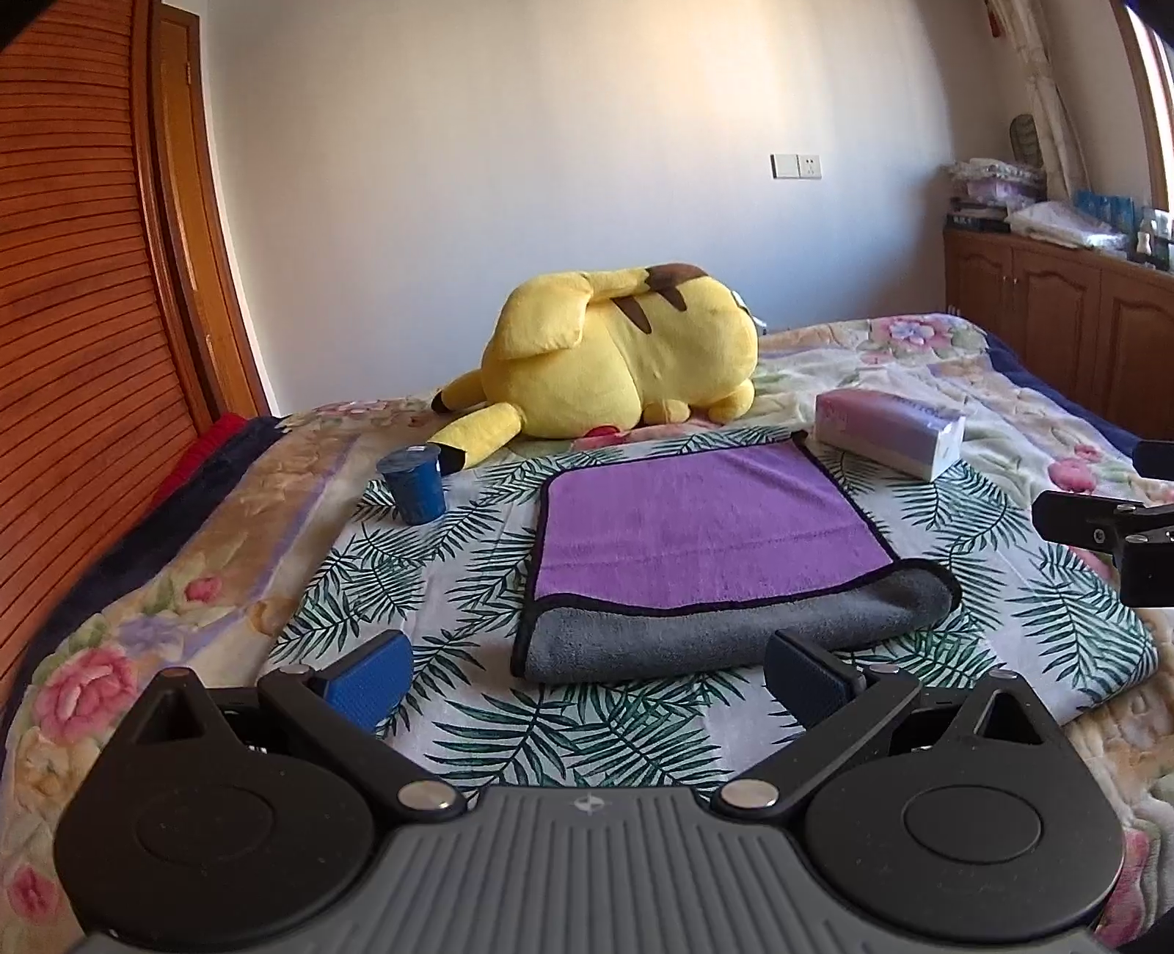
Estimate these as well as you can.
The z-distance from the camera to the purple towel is 17.7 in.
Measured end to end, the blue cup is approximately 3.2 in.
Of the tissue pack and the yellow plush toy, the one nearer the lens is the tissue pack.
